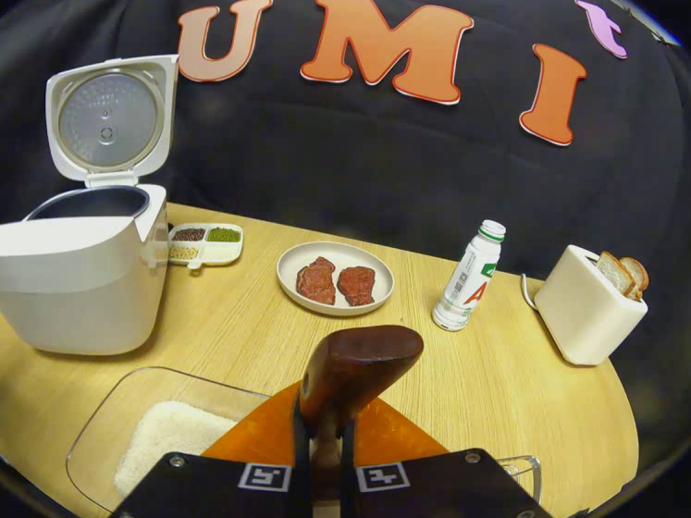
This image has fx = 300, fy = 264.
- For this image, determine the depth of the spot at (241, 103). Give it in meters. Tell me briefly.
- 0.594 m or so.
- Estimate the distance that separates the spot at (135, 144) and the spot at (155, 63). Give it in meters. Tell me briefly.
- Roughly 0.151 m.
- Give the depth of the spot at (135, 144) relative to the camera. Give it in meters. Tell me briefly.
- Maybe 0.339 m.
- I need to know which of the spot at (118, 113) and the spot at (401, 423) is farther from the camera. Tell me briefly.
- That's the spot at (118, 113).
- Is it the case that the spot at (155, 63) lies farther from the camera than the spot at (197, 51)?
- No.
